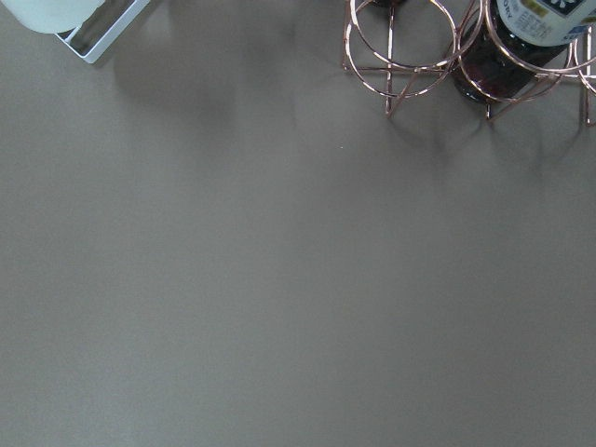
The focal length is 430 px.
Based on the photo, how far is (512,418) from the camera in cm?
37.9

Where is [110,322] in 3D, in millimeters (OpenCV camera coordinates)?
(-173, 89, 399)

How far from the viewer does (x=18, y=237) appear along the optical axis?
15.97 inches

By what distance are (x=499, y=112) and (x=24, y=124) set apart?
428mm

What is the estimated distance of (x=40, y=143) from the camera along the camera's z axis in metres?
0.408

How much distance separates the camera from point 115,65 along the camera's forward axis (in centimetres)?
40.7

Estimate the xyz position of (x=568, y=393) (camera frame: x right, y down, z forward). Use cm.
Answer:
(23.7, 14.7, 37.8)

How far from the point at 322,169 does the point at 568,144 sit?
0.220m

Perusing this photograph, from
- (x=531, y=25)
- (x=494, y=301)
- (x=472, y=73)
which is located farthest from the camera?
(x=494, y=301)

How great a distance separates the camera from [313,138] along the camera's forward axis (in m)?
0.396

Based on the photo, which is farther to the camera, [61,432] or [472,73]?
[61,432]

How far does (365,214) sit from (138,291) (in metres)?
0.220

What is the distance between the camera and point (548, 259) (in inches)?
15.06

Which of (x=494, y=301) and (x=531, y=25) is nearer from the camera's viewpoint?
(x=531, y=25)

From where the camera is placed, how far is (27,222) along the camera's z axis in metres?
0.406

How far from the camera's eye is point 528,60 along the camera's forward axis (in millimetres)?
299

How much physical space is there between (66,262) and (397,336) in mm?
311

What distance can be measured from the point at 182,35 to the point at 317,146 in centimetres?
16.4

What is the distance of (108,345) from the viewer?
39.8 centimetres

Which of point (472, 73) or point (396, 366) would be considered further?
point (396, 366)

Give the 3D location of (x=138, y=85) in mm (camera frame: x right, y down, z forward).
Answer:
(-150, -132, 405)

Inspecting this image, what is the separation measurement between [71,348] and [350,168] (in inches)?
12.06

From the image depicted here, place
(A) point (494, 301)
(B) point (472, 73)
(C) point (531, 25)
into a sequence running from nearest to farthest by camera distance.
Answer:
1. (C) point (531, 25)
2. (B) point (472, 73)
3. (A) point (494, 301)
